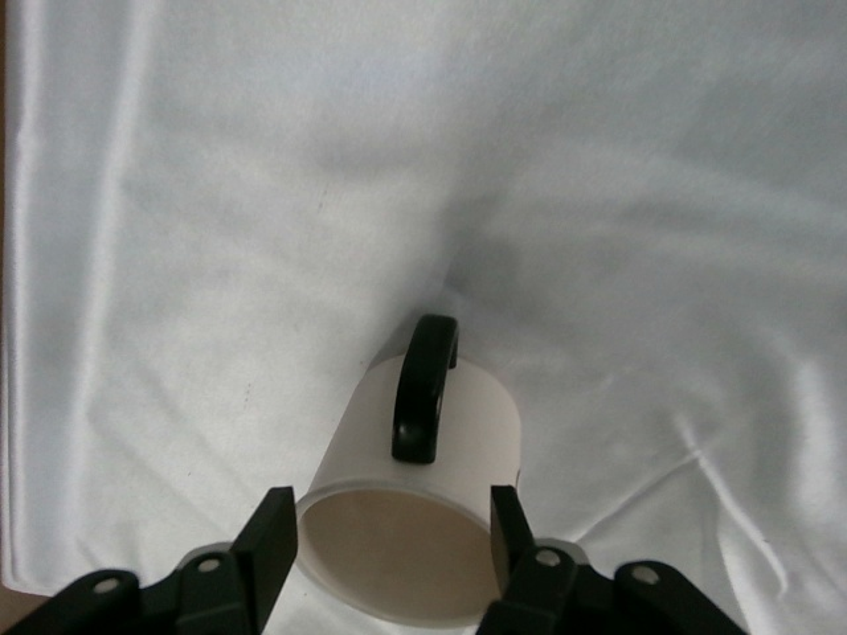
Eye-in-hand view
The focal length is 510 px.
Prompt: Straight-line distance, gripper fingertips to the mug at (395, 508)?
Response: about 63 millimetres

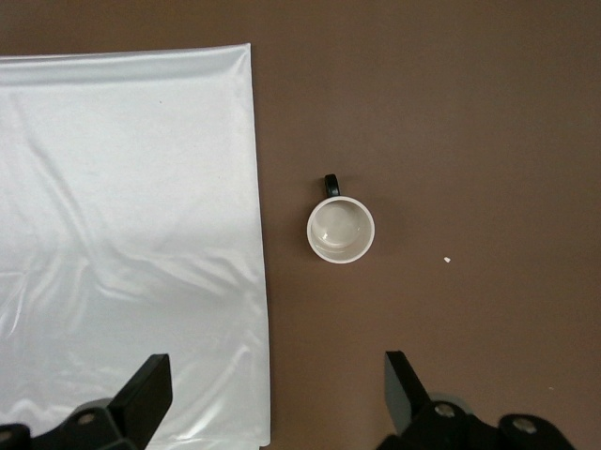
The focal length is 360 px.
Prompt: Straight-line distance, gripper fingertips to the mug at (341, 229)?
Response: about 442 millimetres

